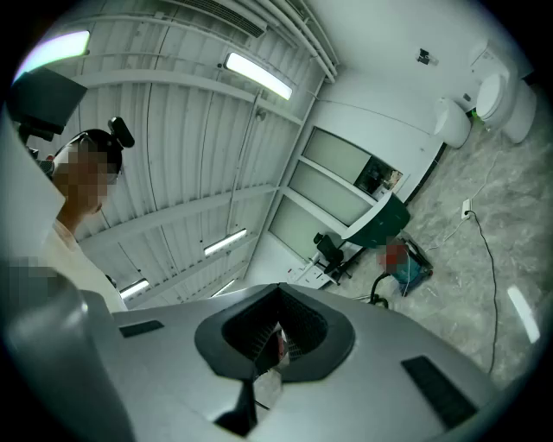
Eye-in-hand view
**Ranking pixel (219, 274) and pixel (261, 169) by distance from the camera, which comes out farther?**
pixel (219, 274)

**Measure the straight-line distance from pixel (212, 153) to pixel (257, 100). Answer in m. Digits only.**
1.00

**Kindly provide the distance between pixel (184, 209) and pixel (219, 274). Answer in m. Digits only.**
3.43

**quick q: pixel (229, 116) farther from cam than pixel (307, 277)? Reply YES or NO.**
NO

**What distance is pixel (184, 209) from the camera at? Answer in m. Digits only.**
1.77

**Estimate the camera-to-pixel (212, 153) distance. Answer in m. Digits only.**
1.69

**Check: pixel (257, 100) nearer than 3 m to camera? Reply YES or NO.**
YES

